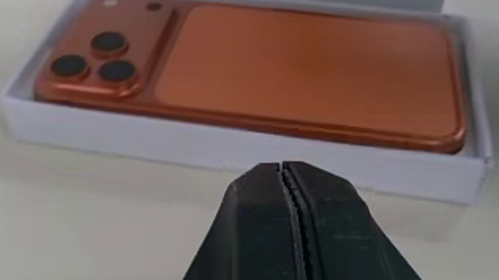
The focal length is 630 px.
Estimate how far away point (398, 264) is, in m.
0.07
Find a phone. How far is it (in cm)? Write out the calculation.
Location: (225, 45)
Opposite edges: (54, 47), (461, 89)
Apparent size = sqrt((461 - 54)^2 + (89 - 47)^2) = 409 px
Actual size ≈ 15.4 cm
Distance = focal length * actual size / apparent size = 630 * 15.4 / 409 = 23.7 cm
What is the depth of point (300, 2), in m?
0.27
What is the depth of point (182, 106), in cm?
21.8
